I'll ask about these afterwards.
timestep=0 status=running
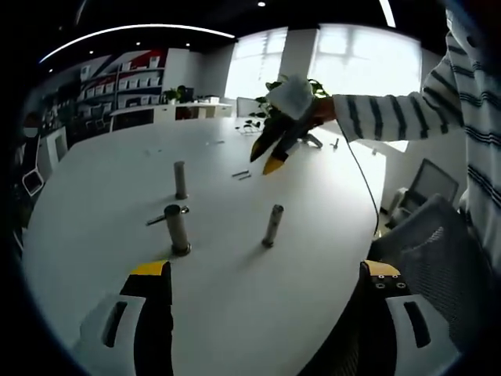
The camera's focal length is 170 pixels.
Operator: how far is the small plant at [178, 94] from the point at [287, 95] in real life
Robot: About 324.8 cm, straight-line.
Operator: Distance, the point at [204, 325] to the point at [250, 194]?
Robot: Just about 25.2 cm.
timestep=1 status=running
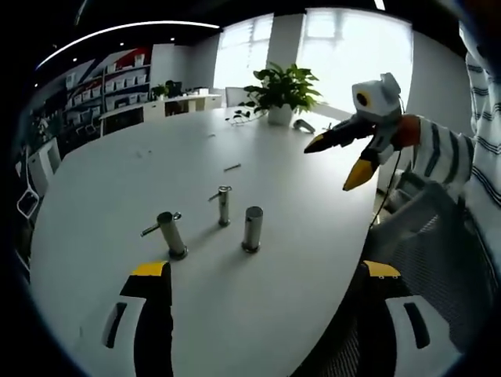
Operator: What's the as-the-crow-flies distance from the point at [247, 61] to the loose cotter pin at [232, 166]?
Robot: Approximately 349.1 cm.
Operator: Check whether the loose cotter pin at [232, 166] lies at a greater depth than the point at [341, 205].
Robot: Yes
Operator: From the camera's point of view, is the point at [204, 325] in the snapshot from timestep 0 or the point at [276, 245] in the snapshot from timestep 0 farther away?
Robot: The farther one is the point at [276, 245] in the snapshot from timestep 0.
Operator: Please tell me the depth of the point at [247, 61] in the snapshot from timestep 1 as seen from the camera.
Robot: Its depth is about 265.8 cm.
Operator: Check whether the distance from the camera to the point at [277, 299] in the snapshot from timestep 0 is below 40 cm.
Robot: Yes
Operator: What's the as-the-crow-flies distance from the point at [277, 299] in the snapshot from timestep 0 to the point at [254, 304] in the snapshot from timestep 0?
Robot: It's about 2.8 cm.
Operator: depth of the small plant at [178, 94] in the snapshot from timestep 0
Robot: 246.5 cm from the camera.
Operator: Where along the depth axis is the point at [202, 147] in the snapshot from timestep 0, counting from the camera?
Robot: 51.8 cm from the camera.
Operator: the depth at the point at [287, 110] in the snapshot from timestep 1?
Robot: Maybe 79.3 cm.
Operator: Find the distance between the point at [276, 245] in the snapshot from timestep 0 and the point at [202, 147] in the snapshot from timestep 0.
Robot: roughly 42.9 cm
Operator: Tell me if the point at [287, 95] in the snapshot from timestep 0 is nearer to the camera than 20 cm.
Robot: No
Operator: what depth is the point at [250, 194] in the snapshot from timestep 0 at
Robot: Roughly 33.1 cm from the viewpoint.
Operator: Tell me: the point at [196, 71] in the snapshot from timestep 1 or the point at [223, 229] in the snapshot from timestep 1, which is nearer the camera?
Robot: It's the point at [223, 229] in the snapshot from timestep 1.
